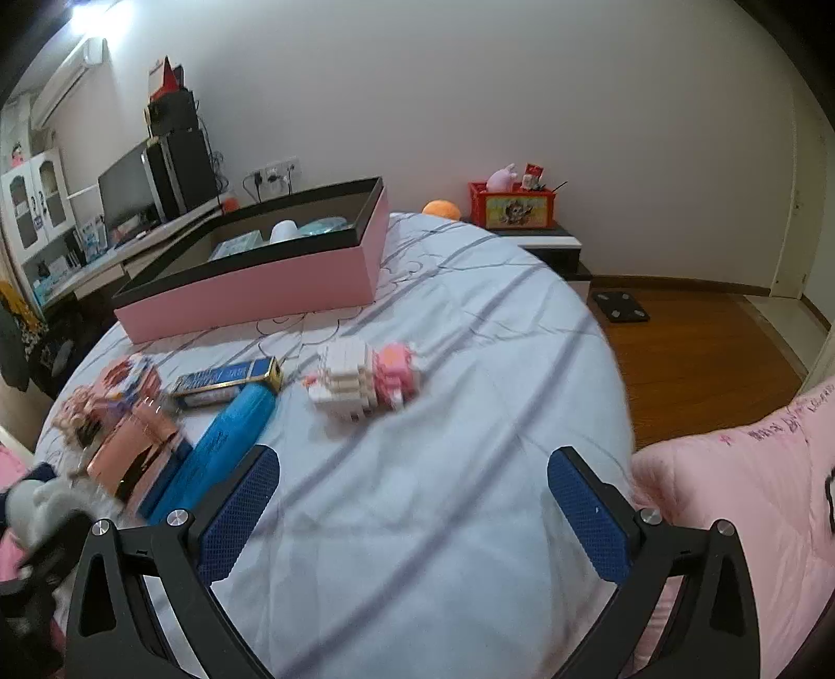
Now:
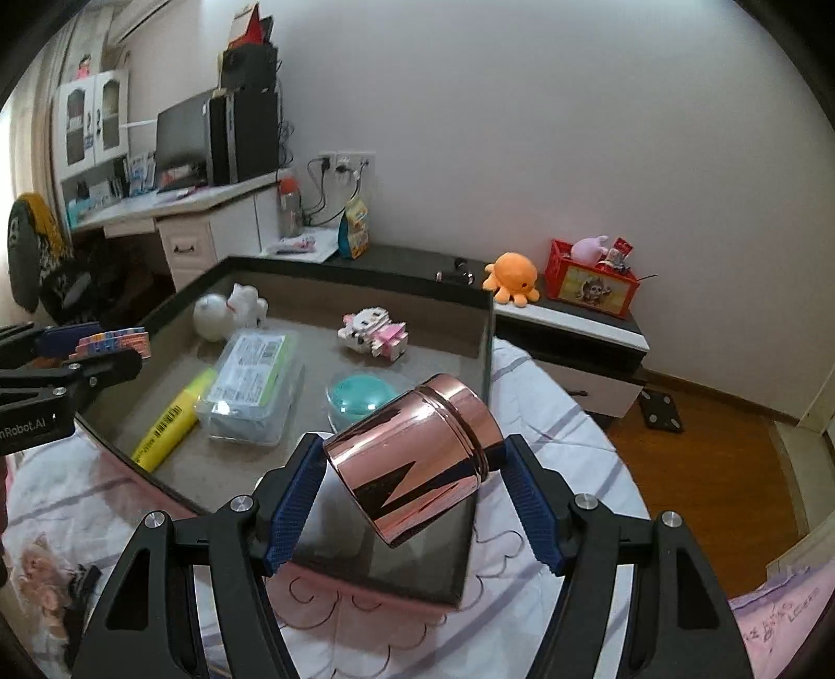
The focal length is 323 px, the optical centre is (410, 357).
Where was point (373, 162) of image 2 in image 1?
[298, 165]
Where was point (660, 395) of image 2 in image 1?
[618, 293]
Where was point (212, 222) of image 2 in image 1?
hidden
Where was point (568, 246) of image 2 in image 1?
[483, 184]
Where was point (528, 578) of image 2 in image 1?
[430, 277]
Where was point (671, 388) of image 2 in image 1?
[626, 286]
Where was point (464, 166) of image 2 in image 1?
[375, 145]
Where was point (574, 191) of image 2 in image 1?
[476, 136]
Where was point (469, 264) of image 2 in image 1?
hidden
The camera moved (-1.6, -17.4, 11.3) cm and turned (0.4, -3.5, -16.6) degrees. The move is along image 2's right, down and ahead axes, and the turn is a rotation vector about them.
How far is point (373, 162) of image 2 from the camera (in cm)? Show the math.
Same point in image 1: (298, 165)
Lens distortion: too large to triangulate
Depth by eye ≈ 108.5 cm
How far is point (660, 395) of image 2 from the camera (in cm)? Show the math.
Same point in image 1: (618, 293)
Lens distortion: too large to triangulate
Depth by eye ≈ 124.6 cm
